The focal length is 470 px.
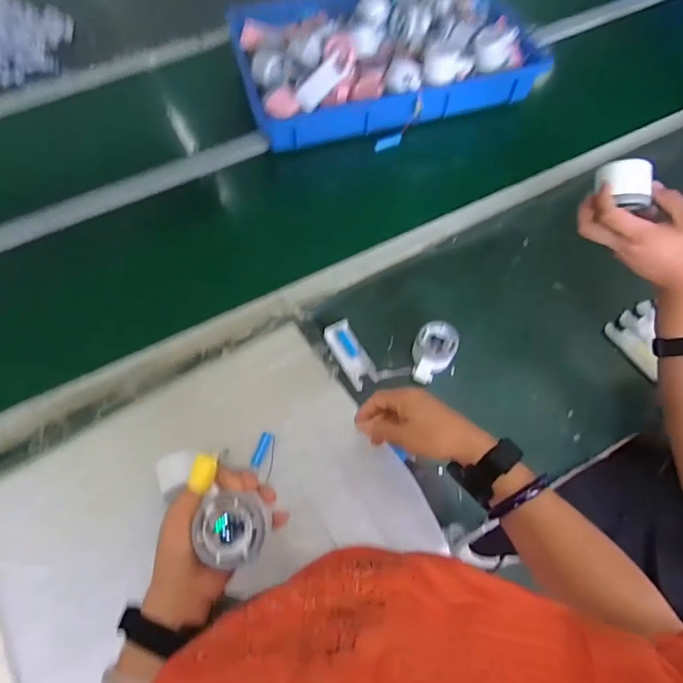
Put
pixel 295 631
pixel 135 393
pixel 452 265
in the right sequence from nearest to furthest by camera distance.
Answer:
pixel 295 631, pixel 135 393, pixel 452 265

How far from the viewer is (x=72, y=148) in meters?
1.103

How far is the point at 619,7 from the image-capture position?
3.802ft

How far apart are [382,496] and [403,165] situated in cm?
63.6

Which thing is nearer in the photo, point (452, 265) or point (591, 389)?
point (591, 389)

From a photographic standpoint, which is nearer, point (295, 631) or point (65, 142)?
point (295, 631)

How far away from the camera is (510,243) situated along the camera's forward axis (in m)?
0.804

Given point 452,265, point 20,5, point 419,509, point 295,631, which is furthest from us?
point 20,5

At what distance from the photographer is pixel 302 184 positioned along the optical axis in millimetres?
875

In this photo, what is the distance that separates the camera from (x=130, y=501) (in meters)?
0.591

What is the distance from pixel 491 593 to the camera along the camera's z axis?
0.293 metres

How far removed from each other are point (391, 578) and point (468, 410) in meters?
0.405

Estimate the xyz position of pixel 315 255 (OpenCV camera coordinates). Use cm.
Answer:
(-5.1, -16.9, 91.5)

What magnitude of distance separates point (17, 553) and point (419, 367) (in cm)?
56.5

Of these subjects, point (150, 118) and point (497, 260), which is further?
point (150, 118)

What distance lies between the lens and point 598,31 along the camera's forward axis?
1072 millimetres

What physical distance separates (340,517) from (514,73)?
0.849 meters

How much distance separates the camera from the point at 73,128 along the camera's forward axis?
1.088 metres

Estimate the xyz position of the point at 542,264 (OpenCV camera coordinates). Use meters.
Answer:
(0.333, -0.128, 0.789)

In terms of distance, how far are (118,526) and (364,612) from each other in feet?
1.360

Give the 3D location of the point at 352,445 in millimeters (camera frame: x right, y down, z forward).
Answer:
(14, 135, 616)

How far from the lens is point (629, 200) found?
57.6 centimetres

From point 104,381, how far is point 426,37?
826 millimetres
